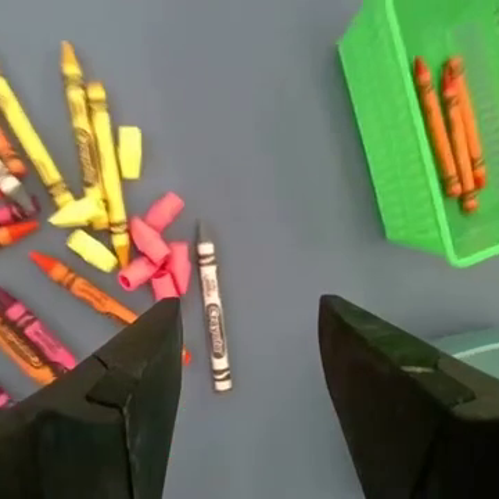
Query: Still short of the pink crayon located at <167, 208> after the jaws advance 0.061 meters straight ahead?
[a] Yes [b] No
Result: [a]
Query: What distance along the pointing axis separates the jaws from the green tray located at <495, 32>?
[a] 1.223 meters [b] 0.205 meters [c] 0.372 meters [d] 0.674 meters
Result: [b]
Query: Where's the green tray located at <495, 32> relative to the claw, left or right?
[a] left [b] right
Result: [b]
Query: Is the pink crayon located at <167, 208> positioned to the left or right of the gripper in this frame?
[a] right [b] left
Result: [b]
